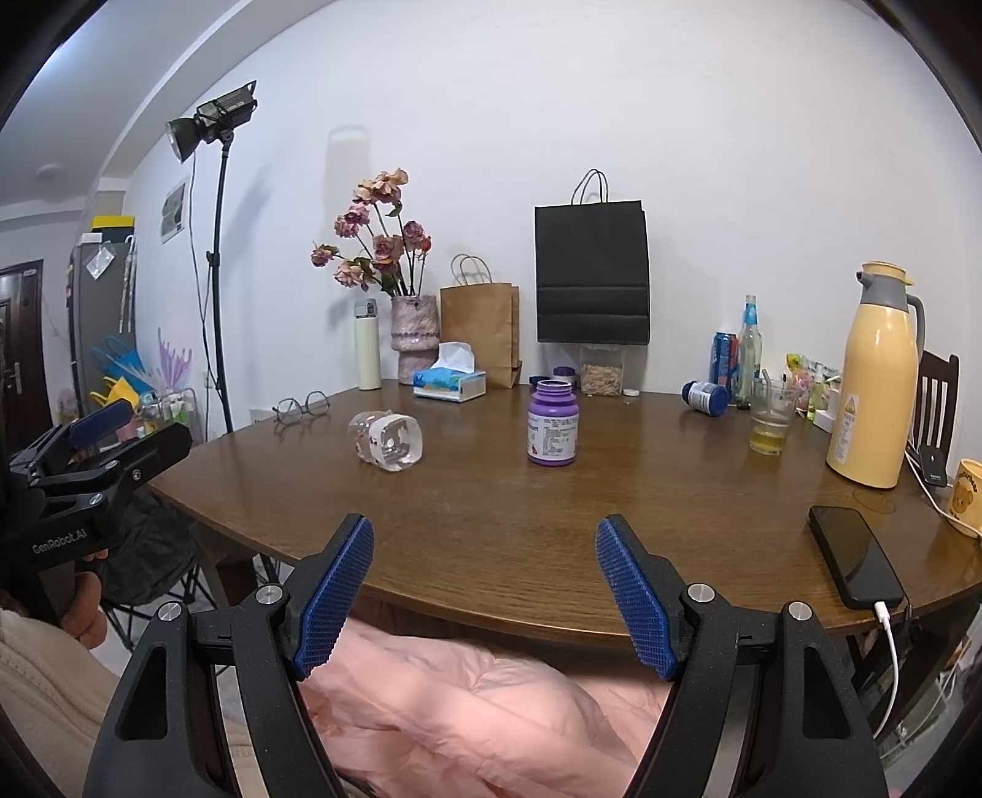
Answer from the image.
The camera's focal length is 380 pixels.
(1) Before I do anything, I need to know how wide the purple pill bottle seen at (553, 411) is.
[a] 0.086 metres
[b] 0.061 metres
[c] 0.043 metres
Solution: b
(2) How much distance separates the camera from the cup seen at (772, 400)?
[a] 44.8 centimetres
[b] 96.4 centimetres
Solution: a
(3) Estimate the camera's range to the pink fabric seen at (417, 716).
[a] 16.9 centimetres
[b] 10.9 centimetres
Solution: a
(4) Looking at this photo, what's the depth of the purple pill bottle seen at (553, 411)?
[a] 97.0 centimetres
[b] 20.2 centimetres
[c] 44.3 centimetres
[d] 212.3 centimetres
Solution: c
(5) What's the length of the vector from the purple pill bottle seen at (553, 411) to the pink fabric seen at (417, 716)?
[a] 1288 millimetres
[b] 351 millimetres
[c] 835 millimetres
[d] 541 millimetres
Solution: b
